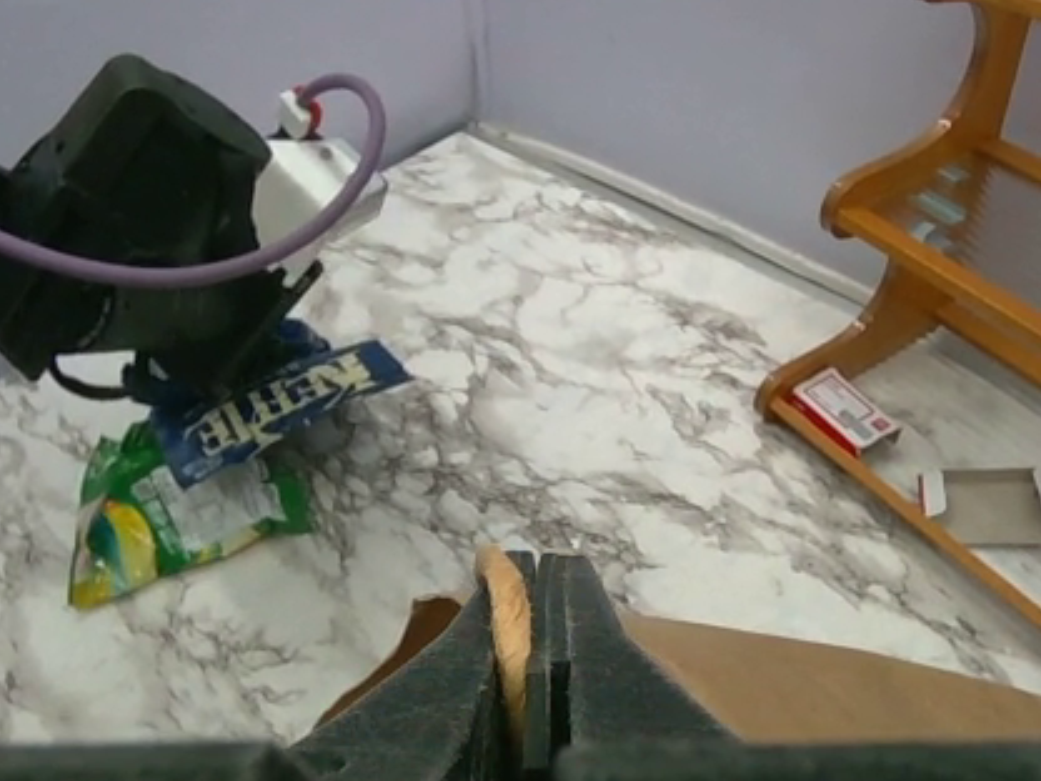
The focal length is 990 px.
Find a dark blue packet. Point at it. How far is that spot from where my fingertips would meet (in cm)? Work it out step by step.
Where the fingertips would meet: at (540, 569), depth ≈ 14.9 cm
Dark blue packet: at (216, 436), depth ≈ 55.8 cm
Ahead = object depth − fingertip depth = 55.8 − 14.9 = 40.9 cm
Right of the fingertips ≈ -20.2 cm
Down from the fingertips ≈ -2.5 cm
Distance = √(ahead² + right² + down²) = √(40.9² + (-20.2)² + (-2.5)²) = 45.7 cm
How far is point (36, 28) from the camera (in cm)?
70.8
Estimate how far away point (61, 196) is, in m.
0.386
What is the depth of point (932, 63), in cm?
65.0
